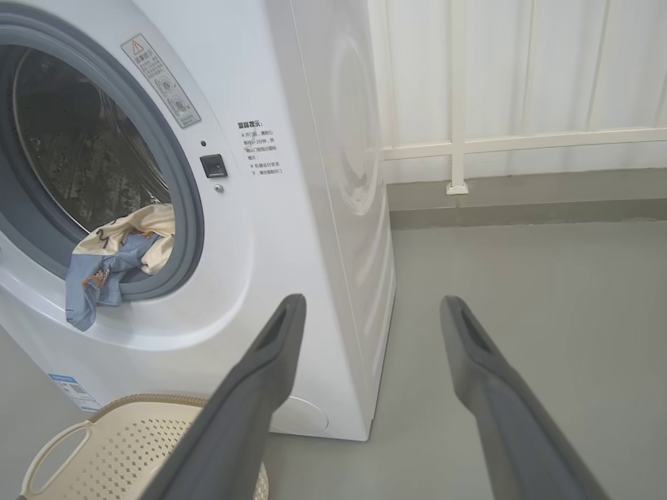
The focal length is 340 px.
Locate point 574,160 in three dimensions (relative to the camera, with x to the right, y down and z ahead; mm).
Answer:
(860, -325, 1176)

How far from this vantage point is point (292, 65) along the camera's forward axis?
29.7cm

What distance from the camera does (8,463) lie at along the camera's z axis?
639 millimetres

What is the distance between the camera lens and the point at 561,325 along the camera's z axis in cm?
68.0

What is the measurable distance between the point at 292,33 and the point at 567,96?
113.0 centimetres

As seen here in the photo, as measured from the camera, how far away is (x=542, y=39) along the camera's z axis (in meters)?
1.010

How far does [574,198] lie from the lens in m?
1.011

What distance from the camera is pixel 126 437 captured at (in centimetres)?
55.4

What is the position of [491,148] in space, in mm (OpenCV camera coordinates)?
(531, -345, 1144)

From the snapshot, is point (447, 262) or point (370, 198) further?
point (447, 262)

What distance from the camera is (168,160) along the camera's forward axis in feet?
1.184

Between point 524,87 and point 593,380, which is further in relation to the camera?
point 524,87

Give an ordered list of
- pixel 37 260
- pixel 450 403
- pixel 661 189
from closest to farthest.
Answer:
pixel 37 260
pixel 450 403
pixel 661 189

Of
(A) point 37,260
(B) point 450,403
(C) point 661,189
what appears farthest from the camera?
(C) point 661,189

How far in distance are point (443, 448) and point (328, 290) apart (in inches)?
13.86

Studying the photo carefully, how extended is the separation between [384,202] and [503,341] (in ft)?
1.271

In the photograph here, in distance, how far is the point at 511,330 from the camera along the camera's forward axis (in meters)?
0.698

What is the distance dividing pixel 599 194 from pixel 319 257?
1.089m

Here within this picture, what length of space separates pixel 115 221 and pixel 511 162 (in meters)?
1.240

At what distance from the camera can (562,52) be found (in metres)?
1.007

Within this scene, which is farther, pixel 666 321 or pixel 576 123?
pixel 576 123

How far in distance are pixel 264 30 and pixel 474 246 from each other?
91.1 centimetres

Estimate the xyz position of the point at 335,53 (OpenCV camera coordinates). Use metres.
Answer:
(0.002, -0.229, 0.412)
